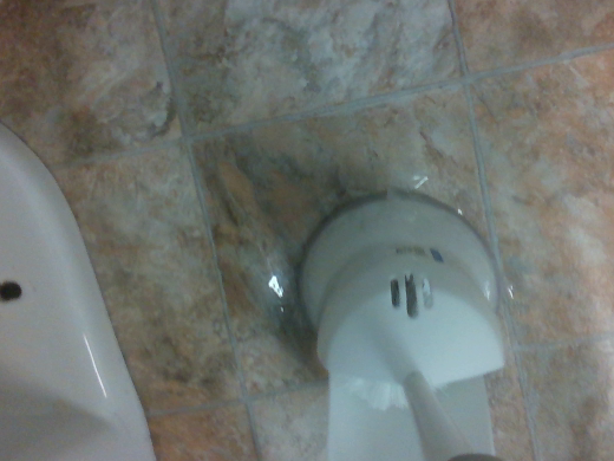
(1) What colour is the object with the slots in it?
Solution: The slotted object is white.
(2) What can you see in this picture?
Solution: There is a tiled floor, a white slotted object with a rod rising from it, and part of a smooth, glossy white fixture with a dark hole.
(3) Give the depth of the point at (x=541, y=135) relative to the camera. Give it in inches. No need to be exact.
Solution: 19 inches
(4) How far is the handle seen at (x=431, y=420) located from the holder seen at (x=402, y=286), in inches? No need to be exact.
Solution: 3 inches
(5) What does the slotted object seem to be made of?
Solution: It looks like plastic.
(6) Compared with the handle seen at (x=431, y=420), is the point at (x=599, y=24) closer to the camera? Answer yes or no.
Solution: No
